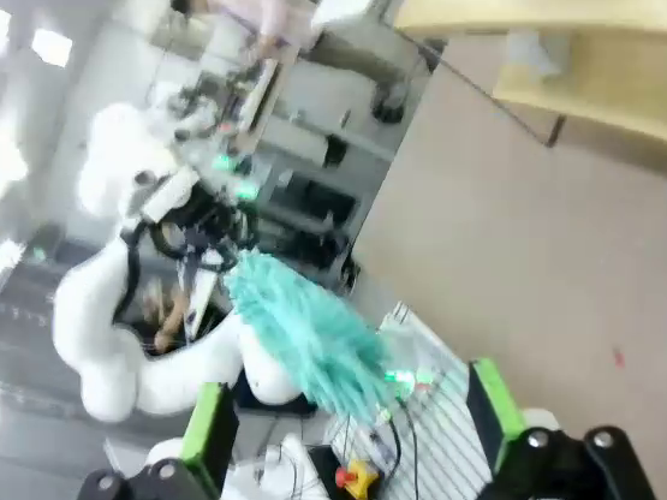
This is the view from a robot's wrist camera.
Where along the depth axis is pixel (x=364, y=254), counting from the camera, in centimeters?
Maybe 100.6cm.
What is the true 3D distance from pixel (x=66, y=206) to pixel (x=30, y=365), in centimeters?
roughly 284.5cm
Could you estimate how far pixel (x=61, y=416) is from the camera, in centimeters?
Roughly 275.6cm.
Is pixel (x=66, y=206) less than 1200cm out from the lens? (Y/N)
Y
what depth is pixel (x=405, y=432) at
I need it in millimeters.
Roughly 906mm from the viewpoint.
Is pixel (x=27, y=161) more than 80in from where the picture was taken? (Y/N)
Y
